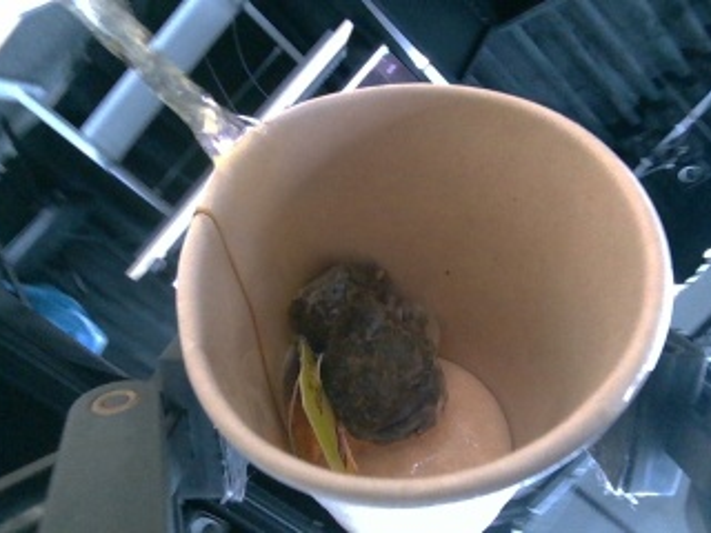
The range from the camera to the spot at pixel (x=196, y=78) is 1921 mm.
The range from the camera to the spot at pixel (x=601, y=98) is 2110 mm.
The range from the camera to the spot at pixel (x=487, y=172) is 93 mm.
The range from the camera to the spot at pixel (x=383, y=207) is 108 mm.
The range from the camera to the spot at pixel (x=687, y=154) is 2044 mm.
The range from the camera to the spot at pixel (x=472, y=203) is 99 mm.
